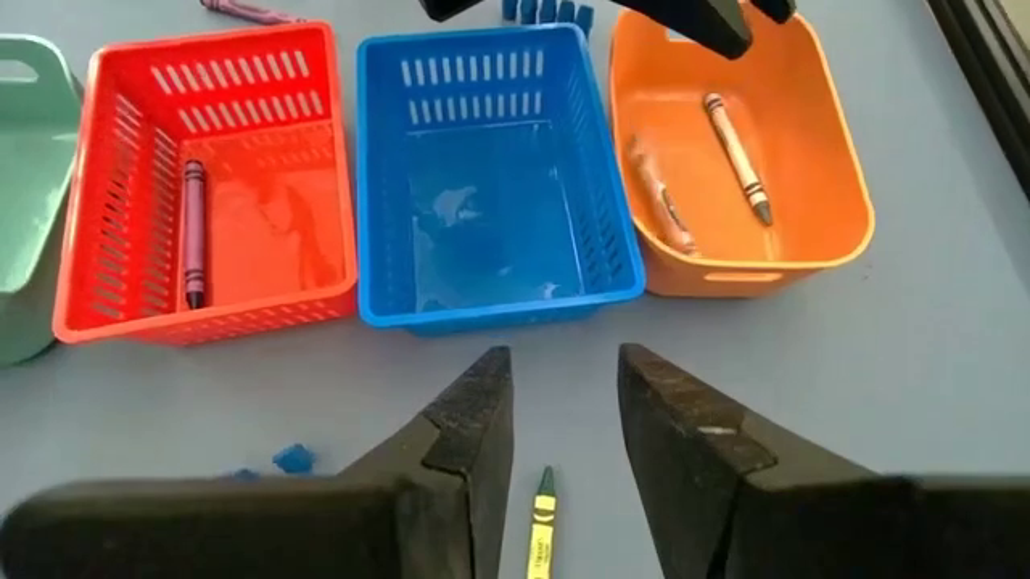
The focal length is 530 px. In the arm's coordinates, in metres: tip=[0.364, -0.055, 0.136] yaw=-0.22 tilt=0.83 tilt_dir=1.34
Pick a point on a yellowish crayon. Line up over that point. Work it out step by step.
Yellowish crayon: pixel (544, 500)
Spot straight below the gripper: (533, 472)
Gap right in the picture ≈ 0.004 m
Gap up in the picture ≈ -0.012 m
Picture right, in the arm's axes = (cos(yaw), sin(yaw)) = (cos(-0.22), sin(-0.22)) = (0.976, -0.218)
Picture up, in the arm's axes = (-sin(yaw), cos(yaw)) = (0.218, 0.976)
Move = gap right × picture right + gap up × picture up = 0.004 × (0.976, -0.218) + (-0.012) × (0.218, 0.976) = (0.001, -0.013) m
Target = tip + move = (0.364, -0.055) + (0.001, -0.013) = (0.365, -0.068) m
Length of the move = √(0.001² + (-0.013)²) = 0.013 m
Already lined up (within 0.02 m)? 0.013 < 0.02, so yes
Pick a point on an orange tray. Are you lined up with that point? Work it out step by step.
Orange tray: pixel (774, 86)
Spot straight below the gripper: (533, 472)
Gap right in the picture ≈ 0.133 m
Gap up in the picture ≈ 0.198 m
Picture right, in the arm's axes = (cos(yaw), sin(yaw)) = (cos(-0.22), sin(-0.22)) = (0.976, -0.218)
Picture up, in the arm's axes = (-sin(yaw), cos(yaw)) = (0.218, 0.976)
Move = gap right × picture right + gap up × picture up = 0.133 × (0.976, -0.218) + 0.198 × (0.218, 0.976) = (0.173, 0.164) m
Target = tip + move = (0.364, -0.055) + (0.173, 0.164) = (0.537, 0.109) m
Length of the move = √(0.173² + 0.164²) = 0.238 m
Lined up (within 0.02 m)? 0.238 ≥ 0.02, so no
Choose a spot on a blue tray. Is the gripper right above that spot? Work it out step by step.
Blue tray: pixel (499, 240)
Spot straight below the gripper: (533, 472)
Gap right in the picture ≈ -0.018 m
Gap up in the picture ≈ 0.115 m
Picture right, in the arm's axes = (cos(yaw), sin(yaw)) = (cos(-0.22), sin(-0.22)) = (0.976, -0.218)
Picture up, in the arm's axes = (-sin(yaw), cos(yaw)) = (0.218, 0.976)
Move = gap right × picture right + gap up × picture up = -0.018 × (0.976, -0.218) + 0.115 × (0.218, 0.976) = (0.008, 0.116) m
Target = tip + move = (0.364, -0.055) + (0.008, 0.116) = (0.372, 0.061) m
Length of the move = √(0.008² + 0.116²) = 0.116 m
Lined up (within 0.02 m)? 0.116 ≥ 0.02, so no
